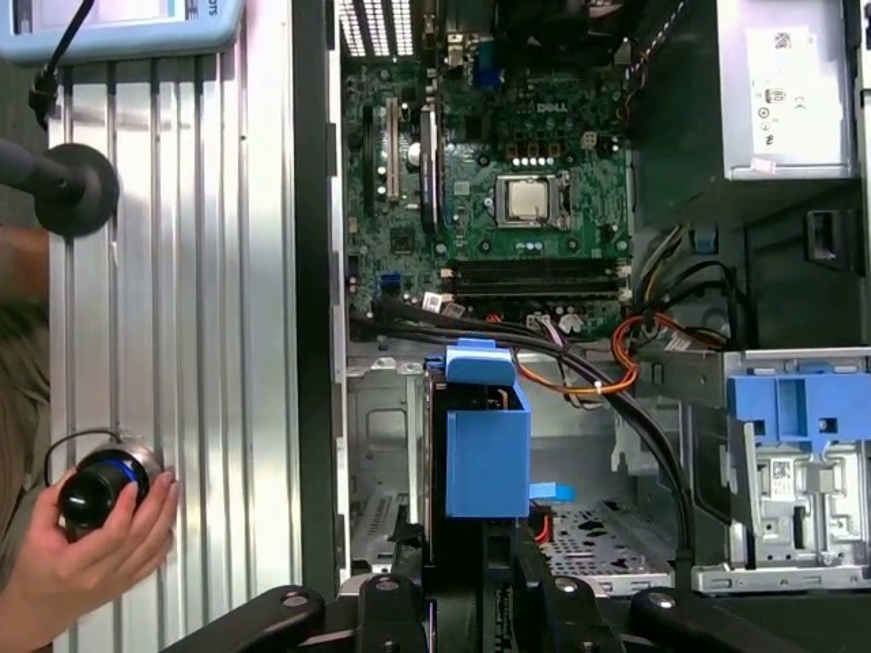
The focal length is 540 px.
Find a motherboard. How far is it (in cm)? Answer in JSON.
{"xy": [487, 207], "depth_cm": 46.5}
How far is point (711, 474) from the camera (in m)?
0.334
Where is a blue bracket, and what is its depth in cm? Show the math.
Pixel: (809, 408)
Edges: (798, 373), (798, 445)
Size in the image = 445 − 373 = 72 px
True size ≈ 4.1 cm
Depth = focal length × true size ÷ size in the image = 540 × 4.1 ÷ 72 = 30.8 cm
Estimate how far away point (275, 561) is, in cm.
47.3
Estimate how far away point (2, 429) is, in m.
0.584
